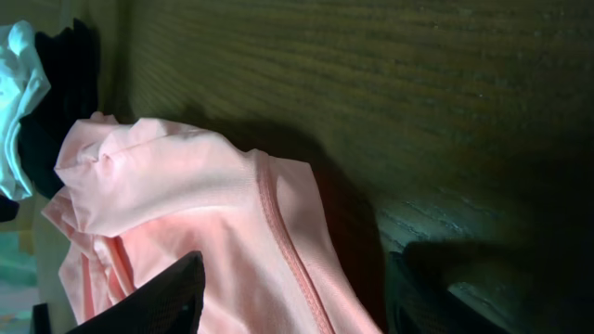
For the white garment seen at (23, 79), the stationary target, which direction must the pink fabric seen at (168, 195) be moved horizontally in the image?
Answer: left
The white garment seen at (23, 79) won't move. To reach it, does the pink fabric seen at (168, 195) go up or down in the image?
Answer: up
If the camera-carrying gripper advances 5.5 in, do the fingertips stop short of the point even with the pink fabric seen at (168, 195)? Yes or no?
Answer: no
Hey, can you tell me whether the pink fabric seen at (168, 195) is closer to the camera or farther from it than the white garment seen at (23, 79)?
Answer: closer
